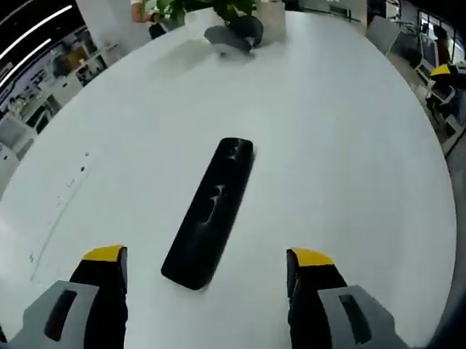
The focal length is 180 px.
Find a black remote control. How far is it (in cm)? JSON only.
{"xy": [210, 211], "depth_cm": 15.4}
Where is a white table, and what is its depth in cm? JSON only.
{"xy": [336, 154], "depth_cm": 16.6}
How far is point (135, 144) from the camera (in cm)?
25.0
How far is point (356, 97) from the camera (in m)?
0.212
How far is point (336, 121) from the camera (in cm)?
19.3
